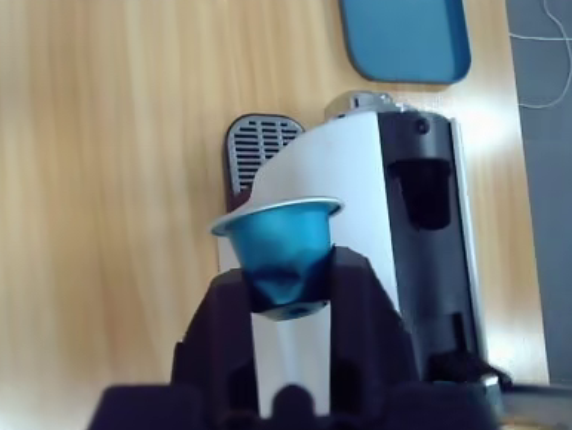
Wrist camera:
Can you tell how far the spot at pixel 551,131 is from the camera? 181.3 cm
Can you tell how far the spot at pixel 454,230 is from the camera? 23.0 cm
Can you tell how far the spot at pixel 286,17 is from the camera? 46.9 cm
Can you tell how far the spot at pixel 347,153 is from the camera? 22.3 cm
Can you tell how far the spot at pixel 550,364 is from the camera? 159.9 cm
